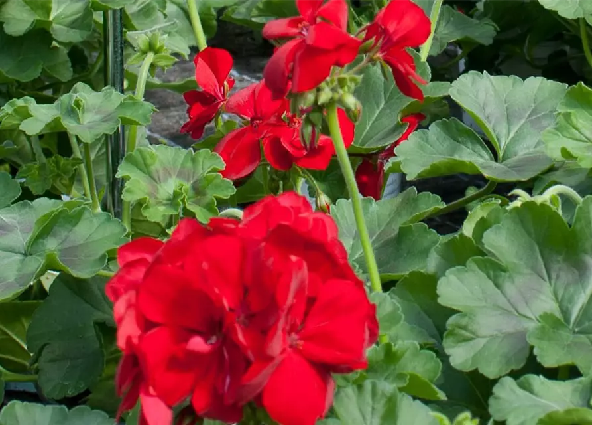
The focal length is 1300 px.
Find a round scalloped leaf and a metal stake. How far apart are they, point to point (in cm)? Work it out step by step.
Round scalloped leaf: pixel (174, 182), depth ≈ 70.2 cm
Metal stake: pixel (115, 82), depth ≈ 76.0 cm
Gap across the image ≈ 7.1 cm
Depth gap = 76.0 − 70.2 = 5.8 cm
Total distance = √(gap across the image² + depth gap²) = √(7.1² + 5.8²) = 9.2 cm
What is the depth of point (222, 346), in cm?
47.9
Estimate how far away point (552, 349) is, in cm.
54.8
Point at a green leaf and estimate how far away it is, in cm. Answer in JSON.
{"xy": [495, 123], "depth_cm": 73.2}
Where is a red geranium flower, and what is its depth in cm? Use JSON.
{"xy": [249, 135], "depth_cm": 66.5}
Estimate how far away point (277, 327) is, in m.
0.466
